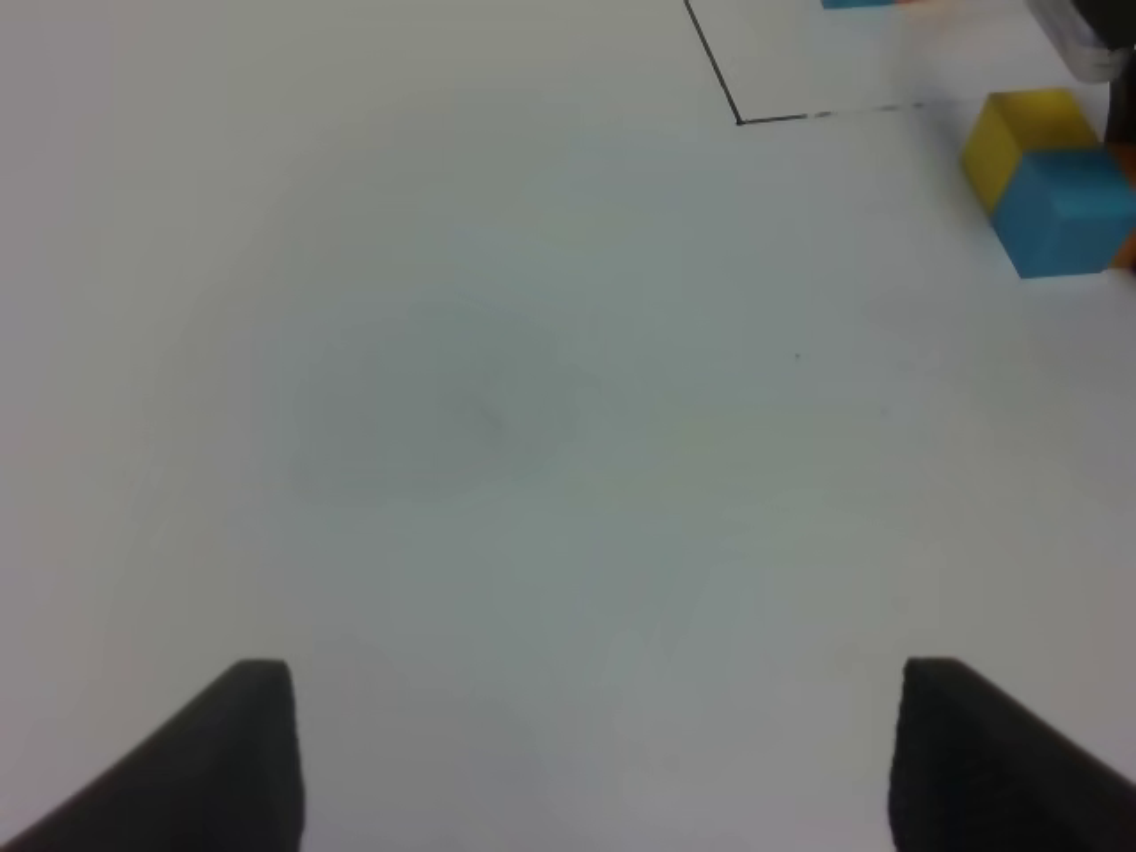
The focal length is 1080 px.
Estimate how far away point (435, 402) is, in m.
0.418
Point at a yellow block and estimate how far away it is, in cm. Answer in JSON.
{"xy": [1042, 119], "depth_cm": 45.6}
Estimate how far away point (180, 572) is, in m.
0.377
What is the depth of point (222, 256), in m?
0.458
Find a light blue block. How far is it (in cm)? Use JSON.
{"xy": [1067, 208], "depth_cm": 42.8}
